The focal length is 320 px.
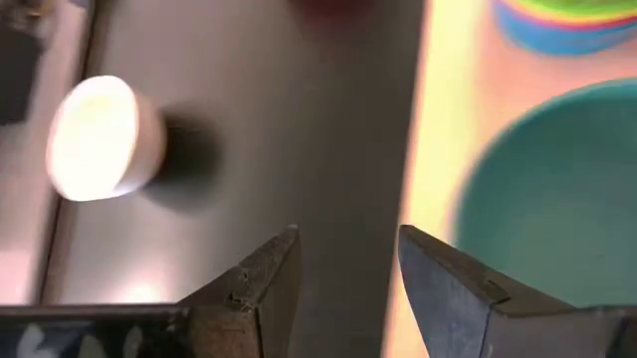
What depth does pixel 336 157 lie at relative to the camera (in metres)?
0.321

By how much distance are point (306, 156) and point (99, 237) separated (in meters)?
0.336

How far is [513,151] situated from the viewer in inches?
6.49

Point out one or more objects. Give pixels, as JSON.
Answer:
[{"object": "teal bowl", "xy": [557, 199]}]

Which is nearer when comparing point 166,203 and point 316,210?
point 316,210

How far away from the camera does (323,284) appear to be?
30.8cm

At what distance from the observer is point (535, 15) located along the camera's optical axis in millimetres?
174

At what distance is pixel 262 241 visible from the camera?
342mm

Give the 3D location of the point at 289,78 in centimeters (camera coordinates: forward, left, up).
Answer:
(35.7, 3.6, 11.6)

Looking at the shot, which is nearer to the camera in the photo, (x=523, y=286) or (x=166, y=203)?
(x=523, y=286)

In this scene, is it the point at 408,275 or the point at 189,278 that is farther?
the point at 189,278

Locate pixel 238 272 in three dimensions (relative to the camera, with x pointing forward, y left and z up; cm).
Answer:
(7.0, 1.8, -2.0)

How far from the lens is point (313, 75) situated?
0.345m

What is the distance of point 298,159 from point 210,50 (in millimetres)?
202

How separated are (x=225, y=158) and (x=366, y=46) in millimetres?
199

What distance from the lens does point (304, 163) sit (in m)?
0.334

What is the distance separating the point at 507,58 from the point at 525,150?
0.336 ft

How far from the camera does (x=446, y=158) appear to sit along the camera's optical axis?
23.9cm
